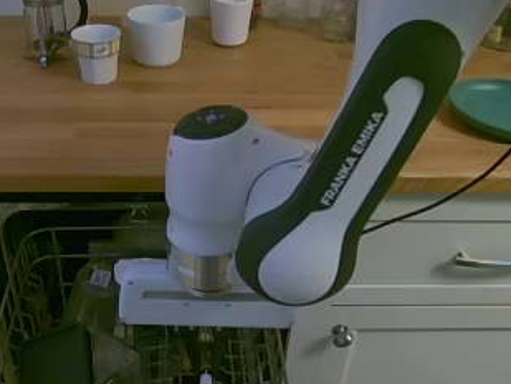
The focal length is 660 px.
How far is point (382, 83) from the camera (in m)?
0.471
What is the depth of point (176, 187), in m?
0.625
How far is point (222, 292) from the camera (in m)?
0.705
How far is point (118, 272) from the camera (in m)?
0.729
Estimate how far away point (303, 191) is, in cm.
52.1
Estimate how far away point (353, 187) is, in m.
0.509
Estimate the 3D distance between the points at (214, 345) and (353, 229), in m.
0.297
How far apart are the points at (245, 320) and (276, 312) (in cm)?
3.7
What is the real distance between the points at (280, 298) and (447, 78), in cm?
21.6
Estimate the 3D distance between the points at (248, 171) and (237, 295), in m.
0.163
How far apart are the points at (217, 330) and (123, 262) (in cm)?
13.9
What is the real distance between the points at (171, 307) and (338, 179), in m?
0.287
